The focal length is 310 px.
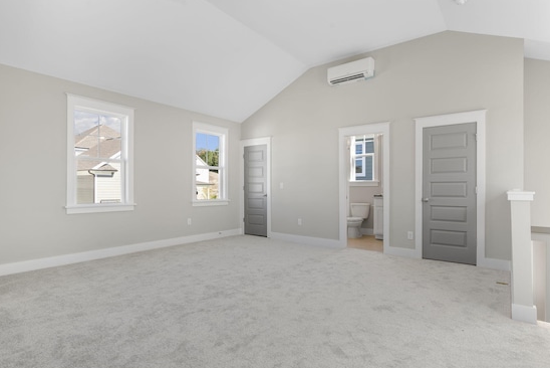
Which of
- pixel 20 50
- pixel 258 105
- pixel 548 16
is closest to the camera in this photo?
pixel 548 16

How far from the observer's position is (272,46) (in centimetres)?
522

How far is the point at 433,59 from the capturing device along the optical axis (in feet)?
15.1

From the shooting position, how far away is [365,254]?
16.2ft

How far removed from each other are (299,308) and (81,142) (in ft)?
13.1

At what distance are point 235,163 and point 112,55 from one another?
3194 mm

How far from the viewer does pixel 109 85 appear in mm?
4774

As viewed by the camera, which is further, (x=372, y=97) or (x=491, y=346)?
(x=372, y=97)

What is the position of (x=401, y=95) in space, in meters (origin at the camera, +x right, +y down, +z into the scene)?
(1.99, -1.38, 4.89)

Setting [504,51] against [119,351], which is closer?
[119,351]

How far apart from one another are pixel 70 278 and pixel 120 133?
2.40 metres

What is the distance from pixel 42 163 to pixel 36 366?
3.11 metres

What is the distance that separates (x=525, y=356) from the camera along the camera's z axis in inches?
75.1

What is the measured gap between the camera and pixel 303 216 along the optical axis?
237 inches

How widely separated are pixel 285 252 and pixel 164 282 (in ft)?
6.94

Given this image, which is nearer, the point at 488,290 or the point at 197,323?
the point at 197,323

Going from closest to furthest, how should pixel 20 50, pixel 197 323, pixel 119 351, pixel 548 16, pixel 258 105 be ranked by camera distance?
pixel 119 351
pixel 197 323
pixel 548 16
pixel 20 50
pixel 258 105

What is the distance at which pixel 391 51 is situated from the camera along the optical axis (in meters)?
4.98

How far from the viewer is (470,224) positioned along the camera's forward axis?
13.9 ft

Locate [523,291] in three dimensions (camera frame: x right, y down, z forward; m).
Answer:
(2.05, 0.88, 2.49)

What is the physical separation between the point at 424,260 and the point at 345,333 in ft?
9.12

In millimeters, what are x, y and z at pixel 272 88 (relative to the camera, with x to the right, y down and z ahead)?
(-44, -1874, 6259)

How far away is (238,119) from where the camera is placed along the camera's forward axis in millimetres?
6829
